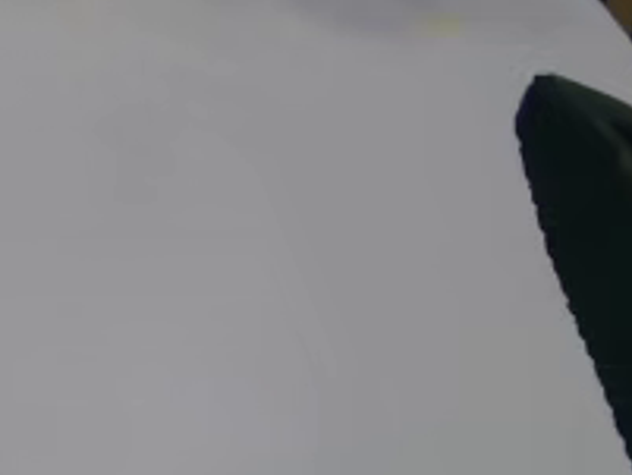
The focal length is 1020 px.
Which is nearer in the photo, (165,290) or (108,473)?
(108,473)

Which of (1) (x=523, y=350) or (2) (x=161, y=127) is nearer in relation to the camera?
(1) (x=523, y=350)

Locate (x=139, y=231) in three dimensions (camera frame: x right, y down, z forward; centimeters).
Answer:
(-6.4, -0.2, 37.4)

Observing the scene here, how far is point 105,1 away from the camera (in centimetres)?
48.0

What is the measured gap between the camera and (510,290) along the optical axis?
0.396 m

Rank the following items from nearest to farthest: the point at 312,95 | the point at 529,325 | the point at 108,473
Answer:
the point at 108,473, the point at 529,325, the point at 312,95

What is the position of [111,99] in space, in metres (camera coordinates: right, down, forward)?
(-0.086, -0.058, 0.426)

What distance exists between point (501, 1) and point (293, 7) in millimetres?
109

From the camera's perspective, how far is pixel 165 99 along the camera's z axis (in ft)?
1.423

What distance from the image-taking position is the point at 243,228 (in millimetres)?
388

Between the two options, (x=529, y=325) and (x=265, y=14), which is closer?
(x=529, y=325)

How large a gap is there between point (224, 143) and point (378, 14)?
13.7 centimetres

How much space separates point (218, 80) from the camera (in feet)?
1.486

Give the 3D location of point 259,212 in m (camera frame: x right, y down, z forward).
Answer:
(-0.022, -0.009, 0.395)

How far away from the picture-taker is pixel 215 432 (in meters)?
0.320

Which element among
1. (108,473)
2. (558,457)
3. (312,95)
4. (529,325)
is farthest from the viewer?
(312,95)

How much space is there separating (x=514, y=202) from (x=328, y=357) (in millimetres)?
118

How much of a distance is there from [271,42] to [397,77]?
0.058 meters

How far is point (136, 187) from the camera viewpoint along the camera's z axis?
39.1cm

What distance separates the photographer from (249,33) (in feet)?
1.583

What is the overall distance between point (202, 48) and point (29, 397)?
0.210 metres

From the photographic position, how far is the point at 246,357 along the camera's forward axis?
1.131ft

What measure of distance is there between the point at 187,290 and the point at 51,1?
0.190 m
